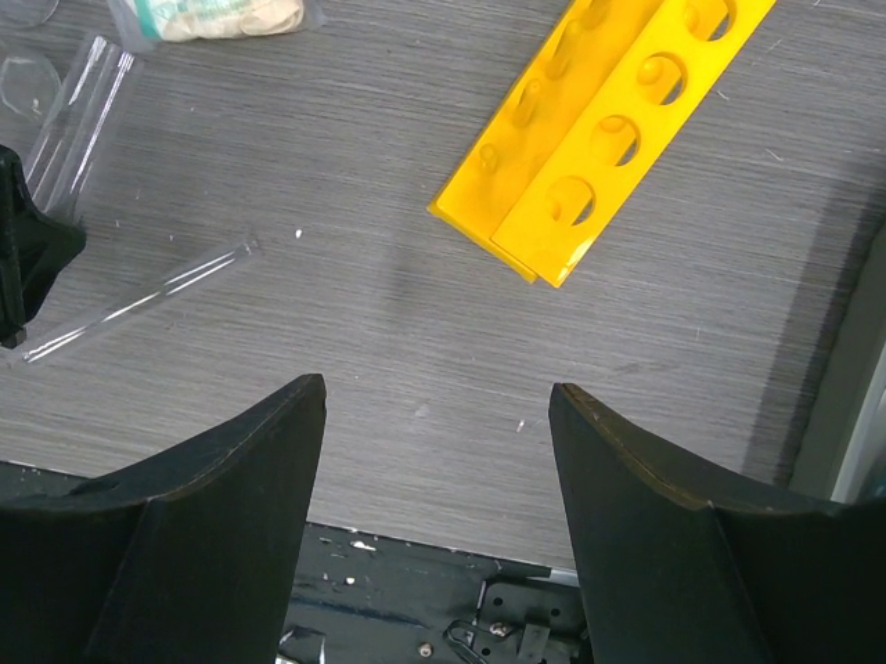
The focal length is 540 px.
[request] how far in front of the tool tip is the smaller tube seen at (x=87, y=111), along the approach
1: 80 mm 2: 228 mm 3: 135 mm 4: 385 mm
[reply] 2
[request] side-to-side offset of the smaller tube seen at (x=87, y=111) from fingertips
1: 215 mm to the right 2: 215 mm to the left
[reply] 2
